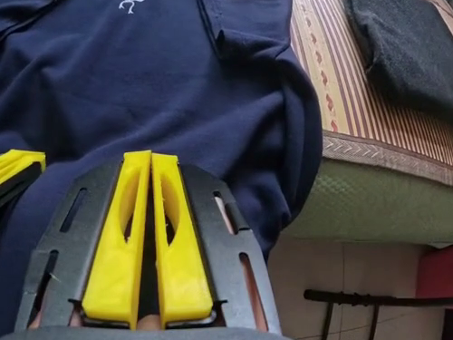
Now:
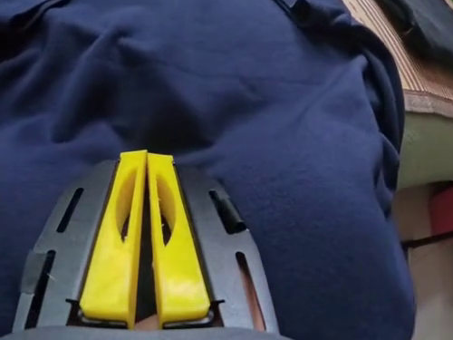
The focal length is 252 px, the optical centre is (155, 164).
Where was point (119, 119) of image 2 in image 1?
[22, 129]
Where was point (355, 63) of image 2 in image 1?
[265, 101]
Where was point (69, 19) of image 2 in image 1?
[19, 45]
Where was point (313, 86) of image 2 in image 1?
[198, 120]
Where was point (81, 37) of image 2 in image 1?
[21, 61]
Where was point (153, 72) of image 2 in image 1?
[55, 97]
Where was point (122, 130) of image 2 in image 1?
[21, 138]
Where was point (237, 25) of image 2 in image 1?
[151, 57]
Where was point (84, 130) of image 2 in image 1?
out of view
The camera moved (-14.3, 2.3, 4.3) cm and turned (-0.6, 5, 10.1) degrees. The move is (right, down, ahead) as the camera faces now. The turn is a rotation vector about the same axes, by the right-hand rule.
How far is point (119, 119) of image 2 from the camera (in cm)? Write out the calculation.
In image 1: (22, 129)
Lens distortion: too large to triangulate
Depth ≈ 19.5 cm
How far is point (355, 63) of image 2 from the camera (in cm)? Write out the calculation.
In image 1: (265, 101)
Lens distortion: too large to triangulate
Depth ≈ 20.7 cm
